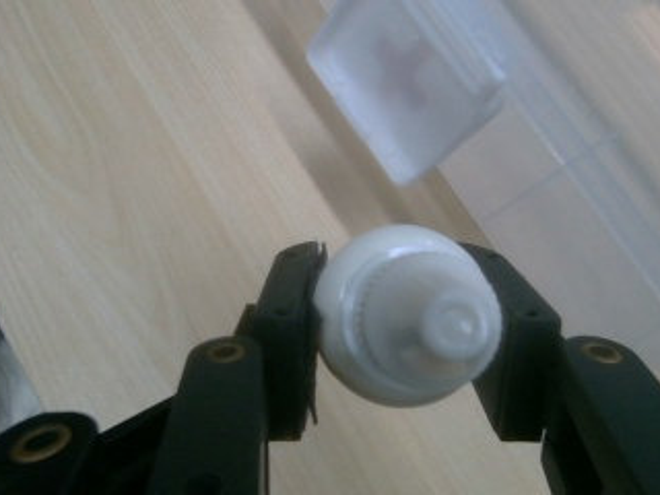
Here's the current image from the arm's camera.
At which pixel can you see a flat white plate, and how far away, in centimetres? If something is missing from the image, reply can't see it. can't see it
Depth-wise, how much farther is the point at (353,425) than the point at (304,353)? About 13 centimeters.
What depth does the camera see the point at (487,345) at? About 7 centimeters.
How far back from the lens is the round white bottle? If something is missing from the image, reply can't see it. About 7 centimeters.
